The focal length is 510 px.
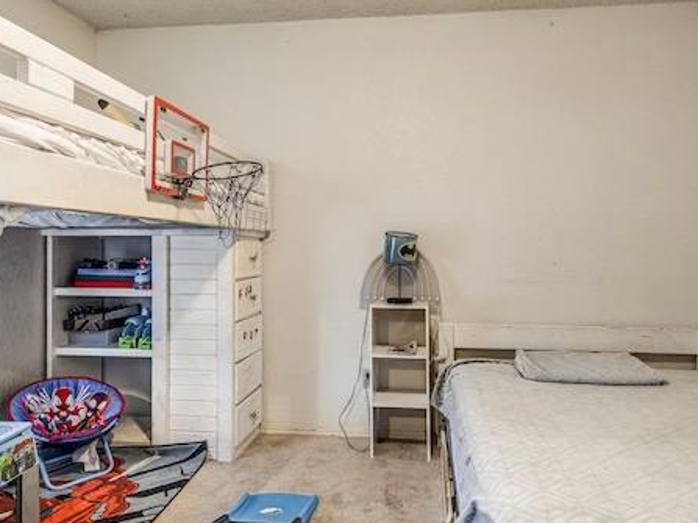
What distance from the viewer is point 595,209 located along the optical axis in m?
2.84

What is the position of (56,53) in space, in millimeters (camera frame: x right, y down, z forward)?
(-817, -583, 1424)

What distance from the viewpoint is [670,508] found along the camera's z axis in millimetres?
1125

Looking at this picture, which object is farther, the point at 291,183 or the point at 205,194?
the point at 291,183

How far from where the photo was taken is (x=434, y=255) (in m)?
2.98

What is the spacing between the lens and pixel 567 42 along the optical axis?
2822 millimetres

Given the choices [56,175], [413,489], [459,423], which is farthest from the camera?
[413,489]

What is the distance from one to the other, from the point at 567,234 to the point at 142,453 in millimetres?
2632

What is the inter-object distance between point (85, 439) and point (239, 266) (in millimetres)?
1095

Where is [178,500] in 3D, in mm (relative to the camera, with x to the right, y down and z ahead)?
(-751, 1055, 2300)

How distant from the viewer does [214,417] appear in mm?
2781

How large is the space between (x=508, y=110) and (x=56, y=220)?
7.85ft

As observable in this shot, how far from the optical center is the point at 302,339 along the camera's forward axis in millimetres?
3123

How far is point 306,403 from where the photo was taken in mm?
3131

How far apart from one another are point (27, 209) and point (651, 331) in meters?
2.92

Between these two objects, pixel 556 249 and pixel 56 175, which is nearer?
pixel 56 175

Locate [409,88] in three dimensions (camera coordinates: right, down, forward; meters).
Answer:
(0.36, -1.03, 2.97)

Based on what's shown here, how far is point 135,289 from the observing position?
9.51 feet

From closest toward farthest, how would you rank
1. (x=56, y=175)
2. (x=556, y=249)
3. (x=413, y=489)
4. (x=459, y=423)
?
(x=56, y=175)
(x=459, y=423)
(x=413, y=489)
(x=556, y=249)

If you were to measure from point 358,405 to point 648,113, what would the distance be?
238 cm

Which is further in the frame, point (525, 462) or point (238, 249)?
point (238, 249)

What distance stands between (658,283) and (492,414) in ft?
5.32

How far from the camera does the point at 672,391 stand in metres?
2.19
